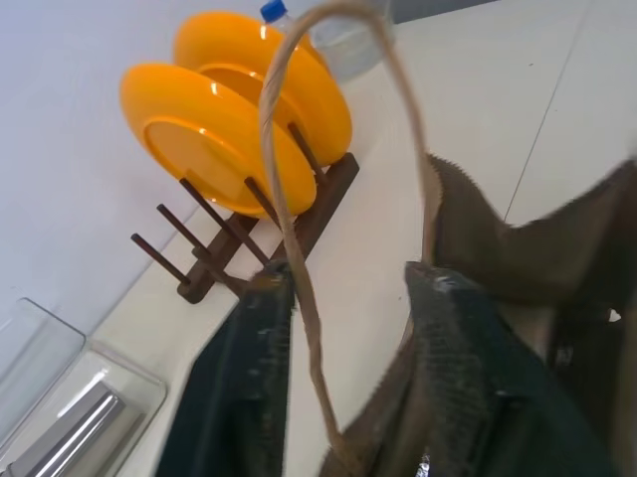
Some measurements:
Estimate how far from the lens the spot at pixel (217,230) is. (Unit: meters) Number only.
0.463
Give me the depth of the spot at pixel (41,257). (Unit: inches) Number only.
16.9
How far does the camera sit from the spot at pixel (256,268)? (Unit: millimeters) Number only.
388
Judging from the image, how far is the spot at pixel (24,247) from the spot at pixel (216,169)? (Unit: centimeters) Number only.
25.0
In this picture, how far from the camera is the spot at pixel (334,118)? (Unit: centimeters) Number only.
34.9
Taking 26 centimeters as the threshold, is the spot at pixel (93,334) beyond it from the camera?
yes
